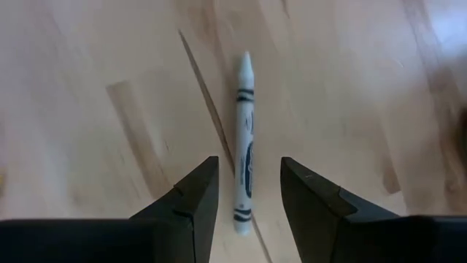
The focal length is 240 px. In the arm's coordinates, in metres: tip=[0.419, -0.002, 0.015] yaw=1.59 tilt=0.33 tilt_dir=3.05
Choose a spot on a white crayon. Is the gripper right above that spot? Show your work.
White crayon: pixel (244, 146)
Spot straight below the gripper: (252, 166)
Offset right in the picture ≈ -0.004 m
Offset up in the picture ≈ 0.010 m
Picture right, in the arm's axes = (cos(yaw), sin(yaw)) = (cos(1.59), sin(1.59)) = (-0.019, 1.000)
Picture up, in the arm's axes = (-sin(yaw), cos(yaw)) = (-1.000, -0.019)
Move = offset right × picture right + offset up × picture up = -0.004 × (-0.019, 1.000) + 0.010 × (-1.000, -0.019) = (-0.010, -0.004) m
New position = tip + move = (0.419, -0.002) + (-0.010, -0.004) = (0.409, -0.006) m
Length of the move = √((-0.010)² + (-0.004)²) = 0.011 m
Lined up (within 0.02 m)? 0.011 < 0.02, so yes
